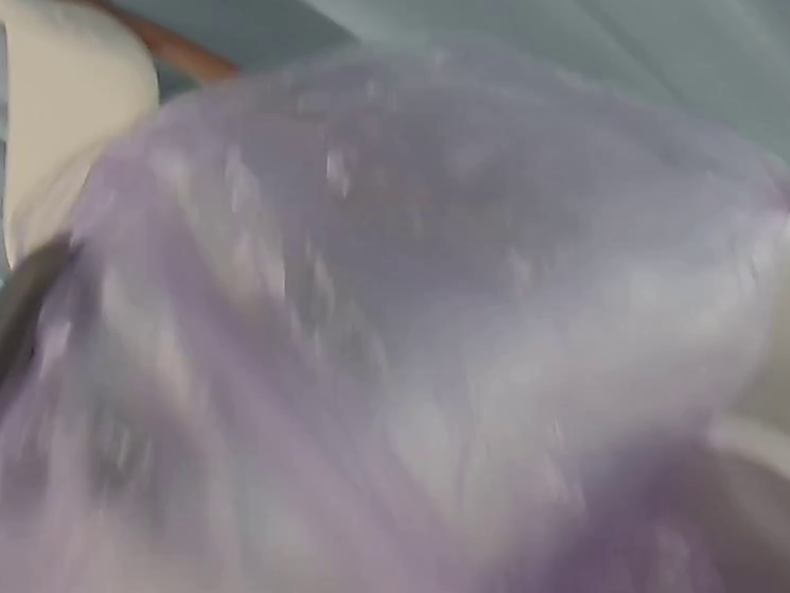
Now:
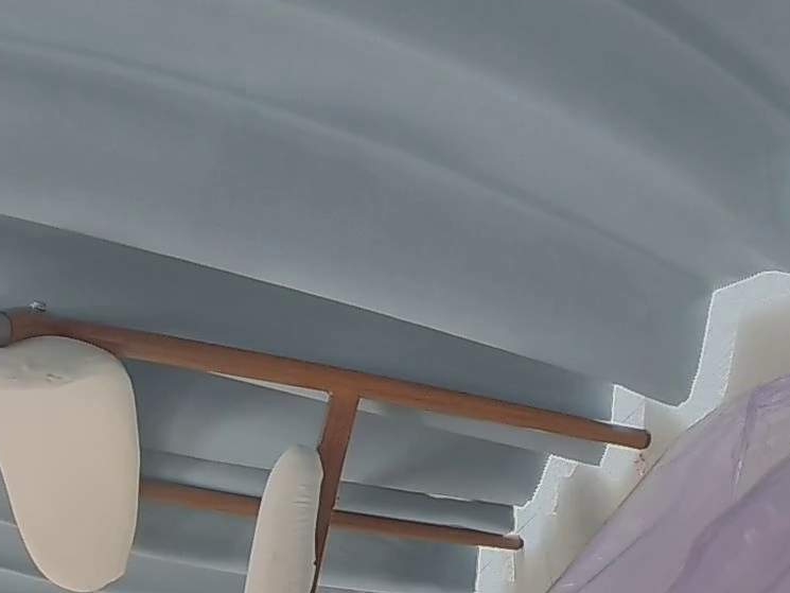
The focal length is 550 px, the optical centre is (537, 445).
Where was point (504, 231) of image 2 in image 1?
[578, 52]
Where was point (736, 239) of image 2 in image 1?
out of view
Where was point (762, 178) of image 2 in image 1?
out of view
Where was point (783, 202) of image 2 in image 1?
out of view
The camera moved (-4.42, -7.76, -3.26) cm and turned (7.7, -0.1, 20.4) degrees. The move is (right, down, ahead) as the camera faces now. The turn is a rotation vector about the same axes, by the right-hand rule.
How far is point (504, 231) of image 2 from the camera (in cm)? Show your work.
In image 1: (578, 52)
Lens distortion: too large to triangulate
Estimated depth ≈ 49.6 cm
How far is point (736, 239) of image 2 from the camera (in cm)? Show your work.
In image 1: out of view, so can't triangulate
Estimated depth ≈ 46.5 cm
